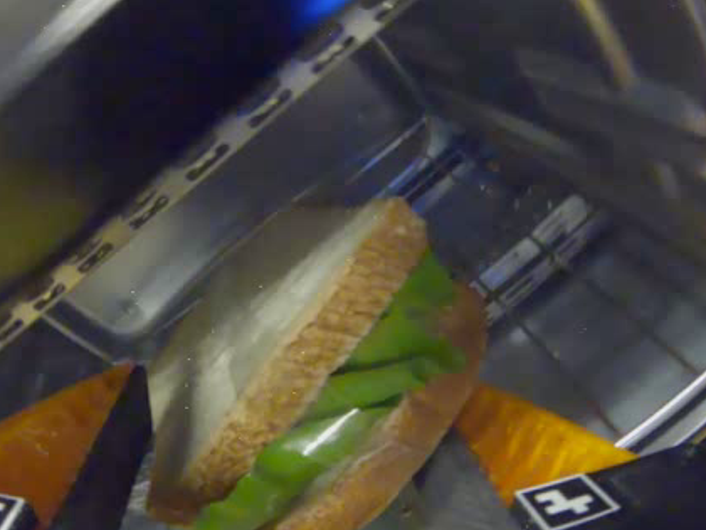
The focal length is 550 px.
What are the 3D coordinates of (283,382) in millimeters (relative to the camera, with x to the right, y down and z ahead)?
(-12, 25, 99)

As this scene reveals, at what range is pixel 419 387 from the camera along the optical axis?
0.105m

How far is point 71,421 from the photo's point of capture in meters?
0.107

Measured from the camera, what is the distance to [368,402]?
0.102 metres

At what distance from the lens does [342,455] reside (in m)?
0.101

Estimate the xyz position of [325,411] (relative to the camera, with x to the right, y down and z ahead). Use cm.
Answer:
(-0.4, 3.2, 10.1)

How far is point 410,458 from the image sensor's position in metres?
0.105

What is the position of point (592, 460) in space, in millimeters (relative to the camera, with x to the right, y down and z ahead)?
(49, 46, 95)

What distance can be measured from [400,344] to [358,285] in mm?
16

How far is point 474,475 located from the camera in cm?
9.9

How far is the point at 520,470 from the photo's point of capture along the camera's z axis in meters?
0.095

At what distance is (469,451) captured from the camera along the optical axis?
10.5 centimetres

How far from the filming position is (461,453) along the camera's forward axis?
10.7cm
